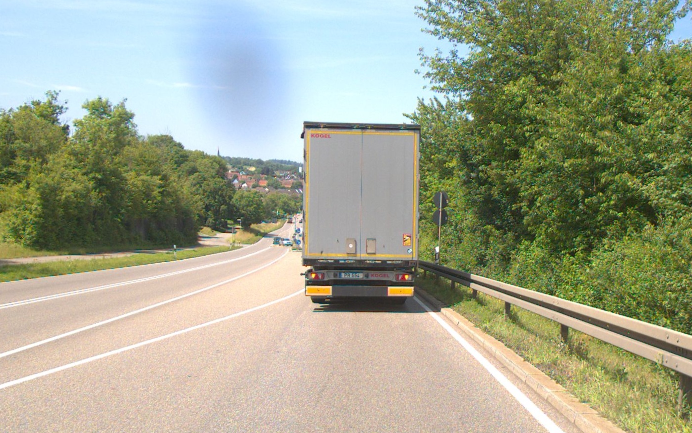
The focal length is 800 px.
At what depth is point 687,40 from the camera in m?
10.6

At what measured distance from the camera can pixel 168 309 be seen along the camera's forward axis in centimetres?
1774

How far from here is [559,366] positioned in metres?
9.19

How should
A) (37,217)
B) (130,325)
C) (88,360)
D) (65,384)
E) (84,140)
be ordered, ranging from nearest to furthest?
1. (65,384)
2. (88,360)
3. (130,325)
4. (37,217)
5. (84,140)

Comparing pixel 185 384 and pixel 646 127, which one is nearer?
pixel 185 384

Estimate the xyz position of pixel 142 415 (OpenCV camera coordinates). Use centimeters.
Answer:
(-176, 164, 698)

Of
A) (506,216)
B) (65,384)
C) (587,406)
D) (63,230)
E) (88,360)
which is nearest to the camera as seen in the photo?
(587,406)

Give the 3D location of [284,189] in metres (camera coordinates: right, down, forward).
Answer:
(-1.30, -0.55, 17.24)

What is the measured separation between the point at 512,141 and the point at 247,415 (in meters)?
18.4

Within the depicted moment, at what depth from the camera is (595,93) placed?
57.4ft

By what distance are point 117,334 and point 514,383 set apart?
7.04 meters

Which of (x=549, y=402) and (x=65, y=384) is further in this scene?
(x=65, y=384)

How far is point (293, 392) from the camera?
27.0ft

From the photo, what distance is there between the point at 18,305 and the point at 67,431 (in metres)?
13.3

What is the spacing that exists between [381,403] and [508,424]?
133 cm

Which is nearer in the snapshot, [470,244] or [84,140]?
[470,244]

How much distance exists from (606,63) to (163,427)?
577 inches

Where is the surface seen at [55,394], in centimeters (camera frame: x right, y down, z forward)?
(-287, 168, 804)

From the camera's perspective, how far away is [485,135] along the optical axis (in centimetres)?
2988

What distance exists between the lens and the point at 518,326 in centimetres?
1347

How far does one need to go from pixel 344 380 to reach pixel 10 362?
4.22 metres

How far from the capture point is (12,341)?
1209cm

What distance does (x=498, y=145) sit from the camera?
26.1 meters
